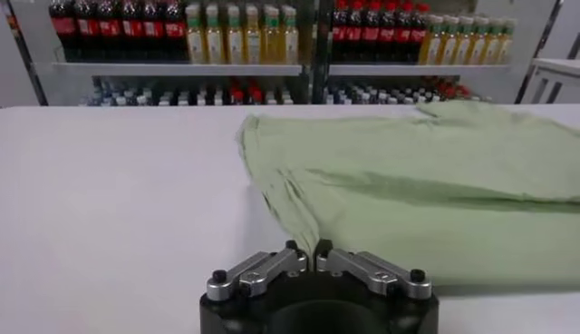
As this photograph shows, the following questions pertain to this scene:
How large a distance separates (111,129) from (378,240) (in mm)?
387

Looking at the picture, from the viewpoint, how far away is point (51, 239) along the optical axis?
24.1cm

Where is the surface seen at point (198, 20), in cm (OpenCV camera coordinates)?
(-32.9, -54.5, 107.2)

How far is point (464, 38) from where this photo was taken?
1.269 metres

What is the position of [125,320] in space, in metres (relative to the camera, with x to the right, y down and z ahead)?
(-0.103, 0.093, 0.186)

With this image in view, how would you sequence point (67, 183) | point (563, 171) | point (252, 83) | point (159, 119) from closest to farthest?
point (67, 183)
point (563, 171)
point (159, 119)
point (252, 83)

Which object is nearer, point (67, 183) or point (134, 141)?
point (67, 183)

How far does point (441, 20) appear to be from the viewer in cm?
122.8

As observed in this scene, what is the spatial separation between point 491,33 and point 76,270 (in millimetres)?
1630

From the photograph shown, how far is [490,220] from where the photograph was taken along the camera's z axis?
0.288 metres

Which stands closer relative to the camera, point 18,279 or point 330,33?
point 18,279

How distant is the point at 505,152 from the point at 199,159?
39.9cm

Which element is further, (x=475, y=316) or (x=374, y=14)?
(x=374, y=14)

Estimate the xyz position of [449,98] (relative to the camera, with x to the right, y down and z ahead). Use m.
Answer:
(0.736, -0.338, 1.368)

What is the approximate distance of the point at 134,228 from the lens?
0.256 meters

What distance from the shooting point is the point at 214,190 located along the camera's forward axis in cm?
31.0

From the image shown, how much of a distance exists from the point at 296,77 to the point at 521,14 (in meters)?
1.030

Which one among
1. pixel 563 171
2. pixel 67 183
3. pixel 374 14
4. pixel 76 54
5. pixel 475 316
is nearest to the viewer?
pixel 475 316

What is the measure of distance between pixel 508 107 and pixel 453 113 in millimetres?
184

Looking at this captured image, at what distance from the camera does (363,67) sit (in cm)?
121.5

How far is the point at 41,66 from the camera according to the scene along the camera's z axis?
0.999m

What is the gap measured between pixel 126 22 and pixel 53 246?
104.5 centimetres

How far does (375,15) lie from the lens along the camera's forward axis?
117.4 centimetres
